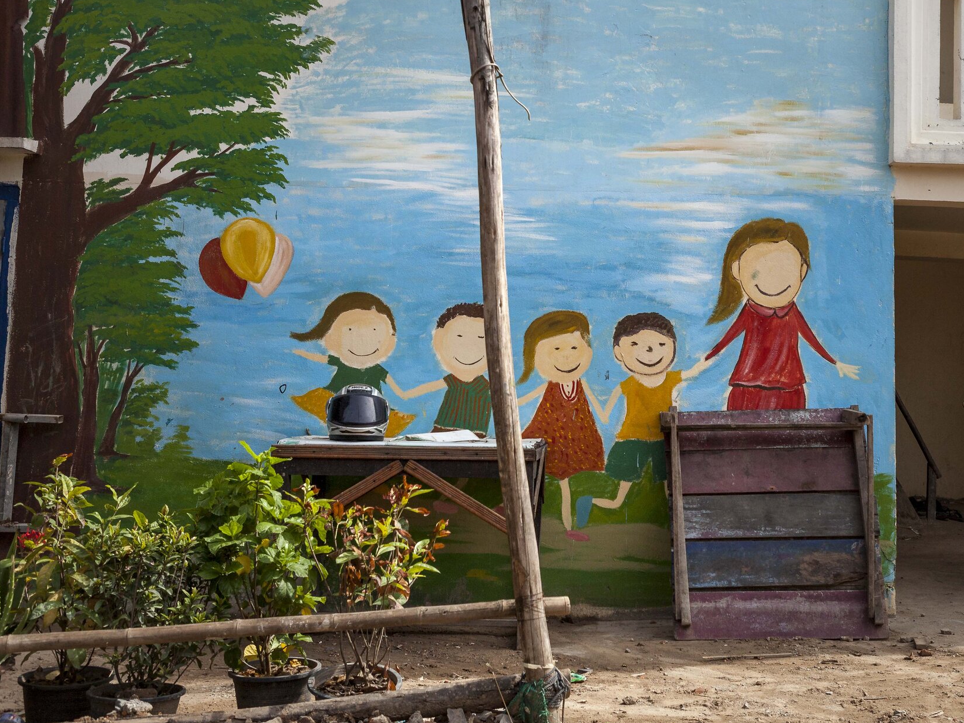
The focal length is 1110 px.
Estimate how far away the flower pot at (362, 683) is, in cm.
451.6
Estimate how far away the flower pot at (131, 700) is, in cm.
420.3
